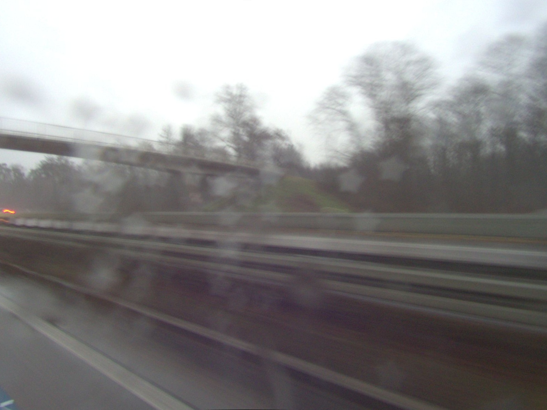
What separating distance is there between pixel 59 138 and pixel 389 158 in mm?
34957

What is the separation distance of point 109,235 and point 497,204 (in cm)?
799

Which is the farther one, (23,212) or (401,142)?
(401,142)

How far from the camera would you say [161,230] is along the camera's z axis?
6353mm

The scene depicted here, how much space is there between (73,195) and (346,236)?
7.26 m

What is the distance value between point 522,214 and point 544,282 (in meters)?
0.60

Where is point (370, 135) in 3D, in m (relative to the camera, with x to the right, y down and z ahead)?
(10.99, -7.67, 39.72)

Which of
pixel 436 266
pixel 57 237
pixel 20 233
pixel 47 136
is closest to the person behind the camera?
pixel 436 266

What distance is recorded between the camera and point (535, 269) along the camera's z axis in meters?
3.34

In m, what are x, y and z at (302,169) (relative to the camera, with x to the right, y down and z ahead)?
(0.34, -0.41, 4.10)

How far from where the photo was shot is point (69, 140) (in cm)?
2493

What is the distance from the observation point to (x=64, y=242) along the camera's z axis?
8103 mm

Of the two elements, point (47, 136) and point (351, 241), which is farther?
point (47, 136)

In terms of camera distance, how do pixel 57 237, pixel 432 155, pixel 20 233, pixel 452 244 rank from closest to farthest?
pixel 452 244 → pixel 57 237 → pixel 20 233 → pixel 432 155

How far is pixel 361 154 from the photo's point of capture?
48288 mm

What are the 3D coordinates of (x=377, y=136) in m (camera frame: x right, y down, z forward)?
(11.63, -7.55, 39.38)

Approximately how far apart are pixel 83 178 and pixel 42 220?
8230 mm

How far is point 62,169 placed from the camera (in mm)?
4160

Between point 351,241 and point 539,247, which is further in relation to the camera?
point 351,241

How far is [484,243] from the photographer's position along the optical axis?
3104 millimetres

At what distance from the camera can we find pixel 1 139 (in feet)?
62.1

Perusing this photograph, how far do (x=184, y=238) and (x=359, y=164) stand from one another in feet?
158

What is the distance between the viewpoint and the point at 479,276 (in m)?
3.16
